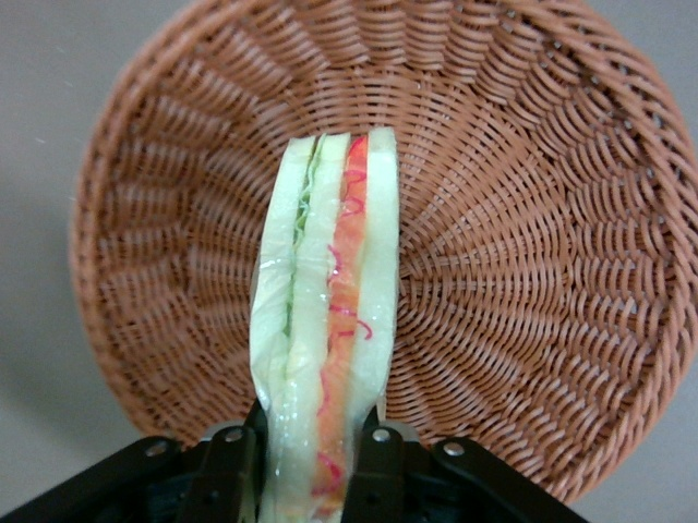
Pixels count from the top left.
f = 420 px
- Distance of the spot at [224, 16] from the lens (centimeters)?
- It's about 17.2 cm away.
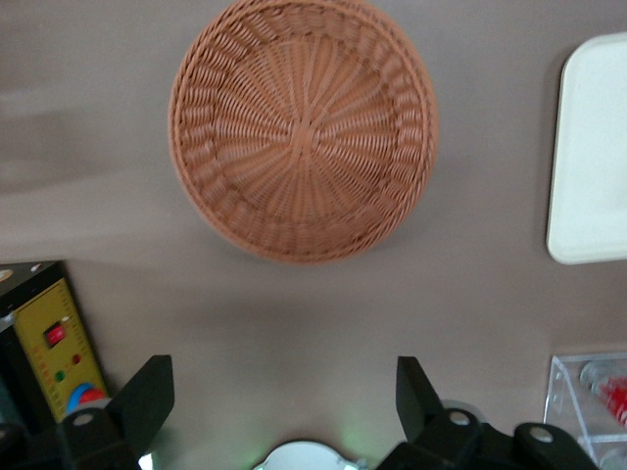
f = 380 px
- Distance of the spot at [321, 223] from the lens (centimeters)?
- It's about 48.6 cm away.
